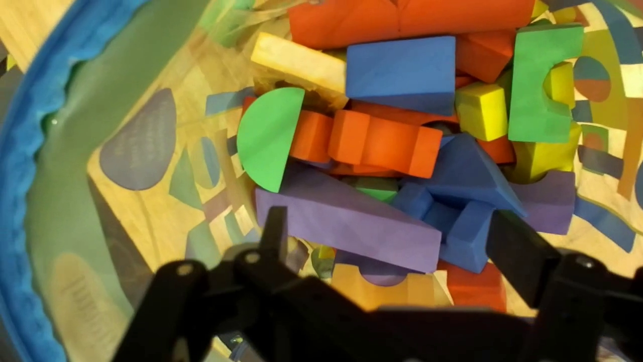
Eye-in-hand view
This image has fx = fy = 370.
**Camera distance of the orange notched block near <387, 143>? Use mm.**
From the viewpoint of this photo, the orange notched block near <387, 143> is 278 millimetres away.

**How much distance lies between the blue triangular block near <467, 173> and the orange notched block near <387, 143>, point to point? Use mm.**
The blue triangular block near <467, 173> and the orange notched block near <387, 143> are 63 millimetres apart.

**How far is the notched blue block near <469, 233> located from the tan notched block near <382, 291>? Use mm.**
A straight line from the notched blue block near <469, 233> to the tan notched block near <382, 291> would be 88 millimetres long.

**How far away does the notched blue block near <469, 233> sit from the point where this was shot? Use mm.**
Looking through the camera, the notched blue block near <469, 233> is about 256 millimetres away.

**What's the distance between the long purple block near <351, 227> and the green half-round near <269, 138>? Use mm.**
The distance from the long purple block near <351, 227> to the green half-round near <269, 138> is 92 millimetres.

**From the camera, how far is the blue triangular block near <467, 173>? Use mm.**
The camera is separated from the blue triangular block near <467, 173> by 271 millimetres.

